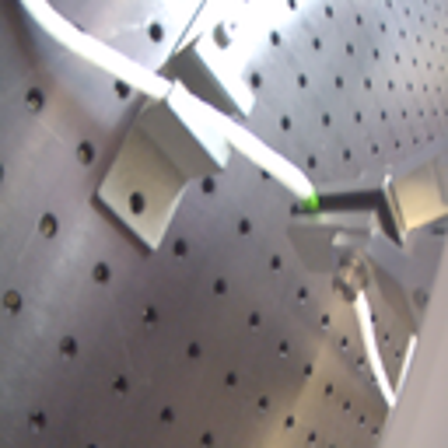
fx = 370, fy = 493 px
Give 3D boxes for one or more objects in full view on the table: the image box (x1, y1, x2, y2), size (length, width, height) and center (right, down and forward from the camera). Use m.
metal angle bracket: [98, 84, 231, 248]; [0.035, 0.029, 0.028]; [-0.023, -0.014, 0.132] m

